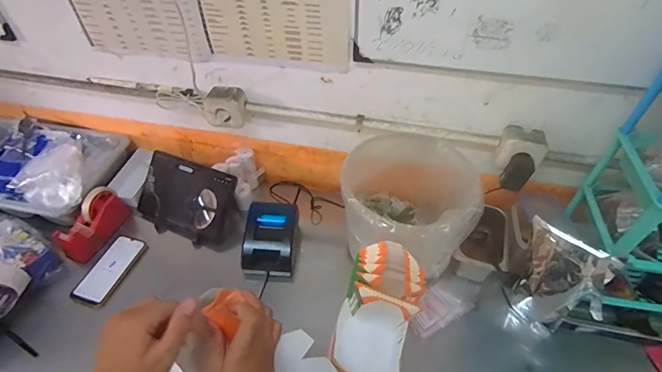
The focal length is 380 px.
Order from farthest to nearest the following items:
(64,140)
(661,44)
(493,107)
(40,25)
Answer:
(64,140) → (40,25) → (493,107) → (661,44)

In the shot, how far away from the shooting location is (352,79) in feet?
2.529

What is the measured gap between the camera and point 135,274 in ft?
2.928

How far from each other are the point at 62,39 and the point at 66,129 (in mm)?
301

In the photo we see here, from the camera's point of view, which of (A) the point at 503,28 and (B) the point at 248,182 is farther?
(B) the point at 248,182

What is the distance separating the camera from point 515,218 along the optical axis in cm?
82.4

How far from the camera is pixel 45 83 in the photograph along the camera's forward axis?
99.2cm

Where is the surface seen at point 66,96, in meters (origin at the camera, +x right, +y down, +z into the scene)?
(-0.705, -0.240, 1.013)

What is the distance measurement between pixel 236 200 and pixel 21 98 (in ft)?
2.257

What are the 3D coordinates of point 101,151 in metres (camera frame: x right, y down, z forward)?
(-0.611, -0.092, 1.012)

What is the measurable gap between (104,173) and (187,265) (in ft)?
1.156

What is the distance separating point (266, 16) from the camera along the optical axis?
27.97 inches

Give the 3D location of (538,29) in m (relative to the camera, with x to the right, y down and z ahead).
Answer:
(0.337, -0.255, 0.617)

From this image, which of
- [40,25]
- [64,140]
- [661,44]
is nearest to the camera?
[661,44]

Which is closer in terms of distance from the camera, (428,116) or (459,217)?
(459,217)

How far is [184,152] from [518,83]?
838mm

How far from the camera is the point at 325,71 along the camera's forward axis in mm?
773

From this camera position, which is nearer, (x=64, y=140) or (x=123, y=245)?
(x=123, y=245)

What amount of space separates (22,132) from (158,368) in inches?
39.70

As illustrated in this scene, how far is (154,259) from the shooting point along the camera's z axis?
91.5 centimetres

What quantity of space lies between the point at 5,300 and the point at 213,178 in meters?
0.463

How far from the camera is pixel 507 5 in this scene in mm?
603

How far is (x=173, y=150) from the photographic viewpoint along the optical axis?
1.051 m
